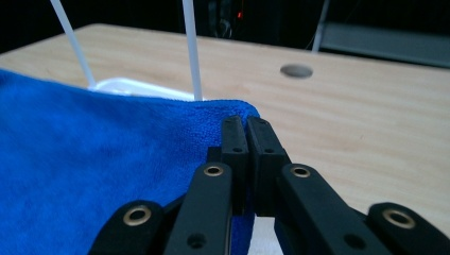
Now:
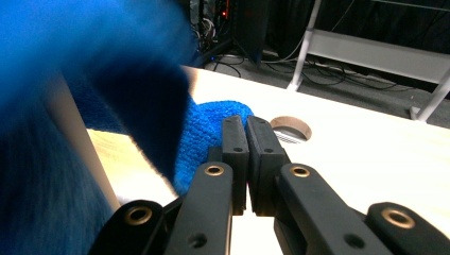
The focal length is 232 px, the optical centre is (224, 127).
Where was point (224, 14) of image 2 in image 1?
[239, 15]
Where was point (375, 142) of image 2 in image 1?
[362, 76]
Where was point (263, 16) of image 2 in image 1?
[277, 13]
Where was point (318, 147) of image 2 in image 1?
[318, 79]
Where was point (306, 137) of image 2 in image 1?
[309, 76]
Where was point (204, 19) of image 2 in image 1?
[221, 21]
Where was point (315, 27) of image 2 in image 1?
[327, 19]
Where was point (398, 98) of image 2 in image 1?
hidden
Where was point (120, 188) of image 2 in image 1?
hidden
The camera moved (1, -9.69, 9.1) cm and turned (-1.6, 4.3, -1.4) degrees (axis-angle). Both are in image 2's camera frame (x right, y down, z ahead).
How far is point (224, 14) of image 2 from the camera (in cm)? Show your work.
Match in image 1: (239, 15)
Lens distortion: small
Corrected for the turn = (239, 15) rotated by (1.6, -4.3, 1.4) degrees = (224, 7)
Disparity in y = 7 - 14 = -7 px, too small to triangulate
Estimated depth: about 177.2 cm
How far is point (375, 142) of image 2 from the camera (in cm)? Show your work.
Match in image 1: (362, 76)
Lens distortion: small
Corrected for the turn = (362, 76) rotated by (1.6, -4.3, 1.4) degrees = (341, 74)
Disparity in y = 74 - 142 = -68 px
Pixels from centre = 74 - 127 = -53 px
Depth = (focal length * move down - pixels from centre * move ahead) / disparity = (232 * (-9.69) - (-53) * 9.1) / (-68) = (-2248.08 - (-482.3)) / (-68) = -1765.78 / (-68) = 26.0 cm
